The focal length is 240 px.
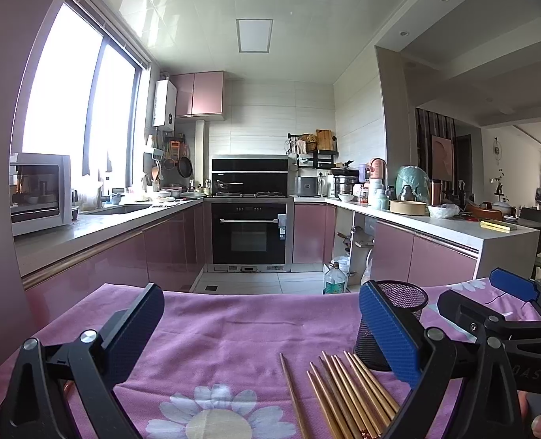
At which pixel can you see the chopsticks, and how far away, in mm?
(350, 398), 195 mm

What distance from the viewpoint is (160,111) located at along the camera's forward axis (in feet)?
6.956

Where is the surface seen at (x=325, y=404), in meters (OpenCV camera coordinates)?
(0.058, 0.189, 0.190)

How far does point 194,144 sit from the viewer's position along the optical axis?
2.714 meters

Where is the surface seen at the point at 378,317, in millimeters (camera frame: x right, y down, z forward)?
(46, 42, 90)

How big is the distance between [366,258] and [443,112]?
3092 mm

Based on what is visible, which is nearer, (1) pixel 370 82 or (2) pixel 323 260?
(1) pixel 370 82

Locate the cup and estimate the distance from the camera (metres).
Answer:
[372, 350], 0.247 metres

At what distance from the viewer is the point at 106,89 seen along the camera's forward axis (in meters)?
1.422

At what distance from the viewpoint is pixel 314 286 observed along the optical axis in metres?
2.147

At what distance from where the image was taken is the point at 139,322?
0.083 metres

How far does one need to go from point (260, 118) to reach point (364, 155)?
1.359 m

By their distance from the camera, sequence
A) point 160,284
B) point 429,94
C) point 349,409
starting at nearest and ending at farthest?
point 349,409 < point 160,284 < point 429,94

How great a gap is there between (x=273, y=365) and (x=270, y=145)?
2.776 m

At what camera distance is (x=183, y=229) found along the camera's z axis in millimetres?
1714

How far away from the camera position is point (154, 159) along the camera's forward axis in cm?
214.8

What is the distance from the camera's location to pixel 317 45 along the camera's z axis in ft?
5.967

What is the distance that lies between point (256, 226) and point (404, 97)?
1864 millimetres

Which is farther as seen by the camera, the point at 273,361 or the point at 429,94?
the point at 429,94
